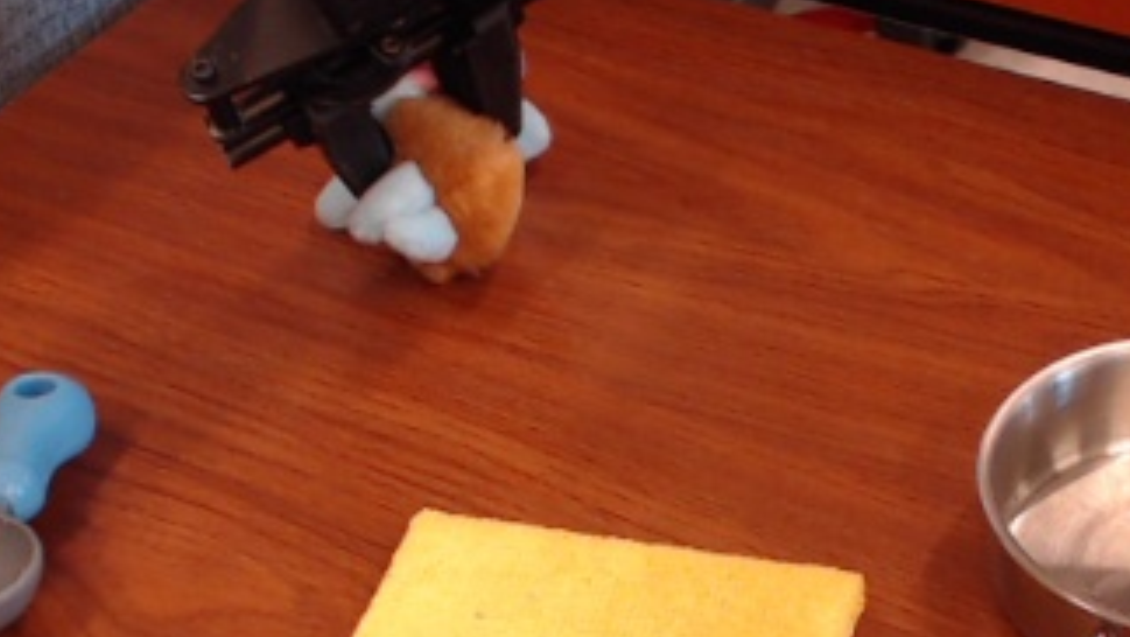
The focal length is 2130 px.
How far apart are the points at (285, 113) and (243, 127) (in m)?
0.01
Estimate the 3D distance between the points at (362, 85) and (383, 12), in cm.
2.9
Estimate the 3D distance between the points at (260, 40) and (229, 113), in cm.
2.0
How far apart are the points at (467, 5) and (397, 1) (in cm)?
2.8
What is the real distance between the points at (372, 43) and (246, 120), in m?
0.04
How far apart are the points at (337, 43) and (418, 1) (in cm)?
2.2
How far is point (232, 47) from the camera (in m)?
0.50
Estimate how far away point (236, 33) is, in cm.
50.4
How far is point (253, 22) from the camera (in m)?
0.51
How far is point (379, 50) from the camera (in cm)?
52.2
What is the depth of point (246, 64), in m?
0.50
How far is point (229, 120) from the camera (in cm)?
51.2
